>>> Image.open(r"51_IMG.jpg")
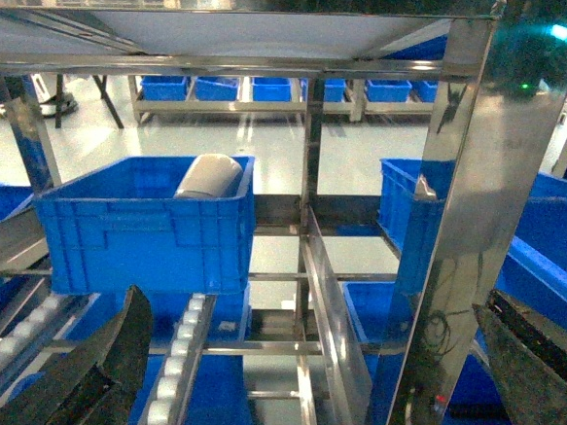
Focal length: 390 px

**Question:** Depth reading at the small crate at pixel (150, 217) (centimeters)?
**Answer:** 58.5

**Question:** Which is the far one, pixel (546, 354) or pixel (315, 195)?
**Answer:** pixel (315, 195)

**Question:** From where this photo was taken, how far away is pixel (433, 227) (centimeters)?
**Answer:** 19.5

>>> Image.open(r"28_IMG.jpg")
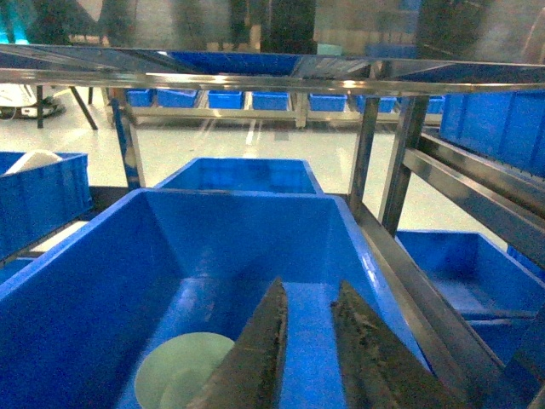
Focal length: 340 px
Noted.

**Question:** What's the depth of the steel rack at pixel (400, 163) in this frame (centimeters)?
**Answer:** 95.0

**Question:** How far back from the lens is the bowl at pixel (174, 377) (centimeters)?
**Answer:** 41.7

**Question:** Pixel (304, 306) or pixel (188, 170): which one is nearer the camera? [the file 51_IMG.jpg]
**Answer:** pixel (188, 170)

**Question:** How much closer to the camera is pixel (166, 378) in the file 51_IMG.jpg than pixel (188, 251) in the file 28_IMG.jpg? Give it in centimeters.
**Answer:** 15.4

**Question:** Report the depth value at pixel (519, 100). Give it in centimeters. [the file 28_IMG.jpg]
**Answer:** 69.3

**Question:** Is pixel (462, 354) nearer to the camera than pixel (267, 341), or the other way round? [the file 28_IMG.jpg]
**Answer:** pixel (267, 341)

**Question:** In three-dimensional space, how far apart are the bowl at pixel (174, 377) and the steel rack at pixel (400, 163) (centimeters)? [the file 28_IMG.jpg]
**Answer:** 78.4

